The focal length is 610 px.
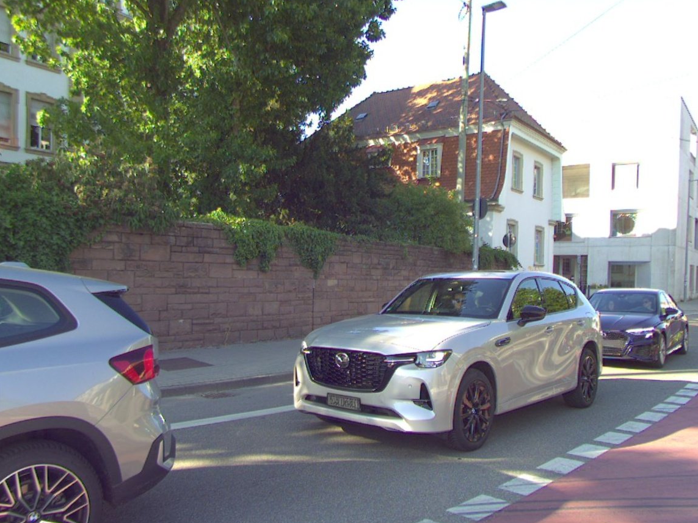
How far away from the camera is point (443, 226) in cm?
1997

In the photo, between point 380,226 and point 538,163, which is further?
point 538,163

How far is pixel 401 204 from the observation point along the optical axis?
20.4m

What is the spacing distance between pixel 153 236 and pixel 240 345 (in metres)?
2.69

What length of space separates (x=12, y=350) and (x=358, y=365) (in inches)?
127

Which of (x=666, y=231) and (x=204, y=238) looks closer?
(x=204, y=238)

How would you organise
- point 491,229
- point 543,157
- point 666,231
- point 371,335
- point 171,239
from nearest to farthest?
point 371,335
point 171,239
point 491,229
point 543,157
point 666,231

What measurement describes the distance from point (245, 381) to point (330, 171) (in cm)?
1090

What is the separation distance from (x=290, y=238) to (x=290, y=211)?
4.58 metres

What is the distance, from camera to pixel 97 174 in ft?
34.9

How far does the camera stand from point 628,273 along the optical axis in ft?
167

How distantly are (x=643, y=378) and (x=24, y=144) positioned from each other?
30.1 meters

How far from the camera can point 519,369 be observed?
6.32 metres

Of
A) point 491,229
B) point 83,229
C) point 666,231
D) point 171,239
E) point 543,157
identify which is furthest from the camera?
point 666,231

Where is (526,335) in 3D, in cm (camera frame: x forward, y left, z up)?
(642, -183, -74)

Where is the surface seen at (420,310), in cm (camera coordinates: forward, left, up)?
(658, -76, -51)

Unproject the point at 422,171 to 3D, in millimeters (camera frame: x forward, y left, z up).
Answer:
(28498, -3332, 3993)

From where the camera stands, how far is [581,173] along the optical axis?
173 ft

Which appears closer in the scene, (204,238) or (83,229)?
(83,229)

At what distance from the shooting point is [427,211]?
20204mm

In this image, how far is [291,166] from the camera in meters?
17.8

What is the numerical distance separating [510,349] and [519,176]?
24.2 m

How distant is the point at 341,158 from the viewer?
18.6 meters
